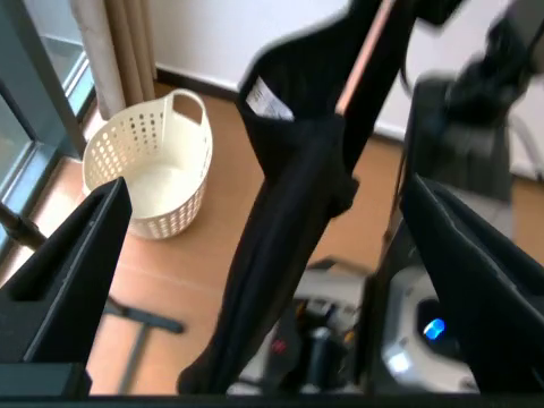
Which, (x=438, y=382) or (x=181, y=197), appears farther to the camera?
(x=181, y=197)

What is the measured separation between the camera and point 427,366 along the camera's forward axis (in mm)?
430

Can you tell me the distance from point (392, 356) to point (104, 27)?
107.4 centimetres

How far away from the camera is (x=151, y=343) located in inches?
46.36

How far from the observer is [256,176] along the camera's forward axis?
1.512 meters

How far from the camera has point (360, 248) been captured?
1.465 metres

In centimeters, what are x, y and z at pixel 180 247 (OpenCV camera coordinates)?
(-33.8, 15.9, 133.3)

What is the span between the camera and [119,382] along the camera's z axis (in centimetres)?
111.3

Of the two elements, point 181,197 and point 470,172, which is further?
point 181,197

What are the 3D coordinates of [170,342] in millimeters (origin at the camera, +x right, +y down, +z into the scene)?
(-337, 459, 1191)

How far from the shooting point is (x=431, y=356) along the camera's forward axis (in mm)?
438

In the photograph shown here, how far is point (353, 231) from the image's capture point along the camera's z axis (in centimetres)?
149.1

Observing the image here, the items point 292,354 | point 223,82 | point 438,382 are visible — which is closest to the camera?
point 438,382

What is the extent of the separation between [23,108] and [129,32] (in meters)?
0.441

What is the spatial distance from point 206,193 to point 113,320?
0.570 m

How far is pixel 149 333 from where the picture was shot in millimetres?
1189

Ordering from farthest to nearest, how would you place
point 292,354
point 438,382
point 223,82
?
point 223,82 → point 292,354 → point 438,382

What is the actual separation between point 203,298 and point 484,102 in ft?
3.373

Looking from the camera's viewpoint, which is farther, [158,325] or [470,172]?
[158,325]

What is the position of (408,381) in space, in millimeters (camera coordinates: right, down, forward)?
(154, 201, 429)

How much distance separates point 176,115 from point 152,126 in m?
0.113

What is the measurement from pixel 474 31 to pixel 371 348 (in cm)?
115.5

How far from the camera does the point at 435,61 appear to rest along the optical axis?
133.3 centimetres
